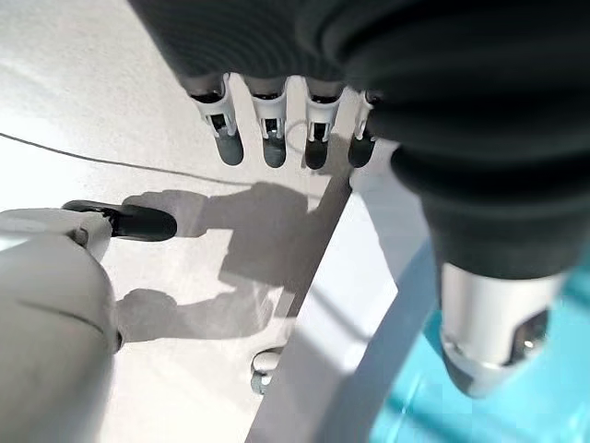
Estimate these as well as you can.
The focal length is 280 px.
> depth from camera for pixel x=267, y=262
No need to be exact.
Looks like 744 mm.
> In this picture, how far from the camera is pixel x=141, y=189? No need to be exact.
606 mm or so.
> How far into the scene is pixel x=135, y=43, counting from the camera? No need to be exact.
It's 553 mm away.
> What's the range from the camera to pixel x=229, y=256? No need to be exact.
I'd estimate 702 mm.
